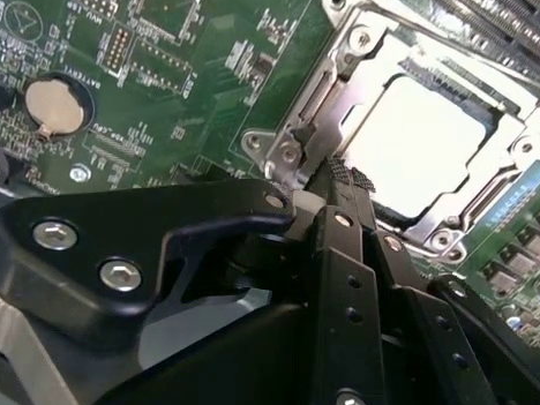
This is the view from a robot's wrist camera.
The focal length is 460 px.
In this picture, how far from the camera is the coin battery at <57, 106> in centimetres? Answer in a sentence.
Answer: The camera is separated from the coin battery at <57, 106> by 16.4 cm.
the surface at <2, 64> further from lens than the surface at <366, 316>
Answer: yes
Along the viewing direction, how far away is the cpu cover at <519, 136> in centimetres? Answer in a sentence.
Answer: In this image, the depth of the cpu cover at <519, 136> is roughly 15.3 cm.
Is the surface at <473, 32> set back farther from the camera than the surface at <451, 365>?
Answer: yes
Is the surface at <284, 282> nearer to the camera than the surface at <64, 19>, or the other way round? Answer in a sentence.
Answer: Of the surface at <64, 19> and the surface at <284, 282>, the lower depth value goes to the surface at <284, 282>.
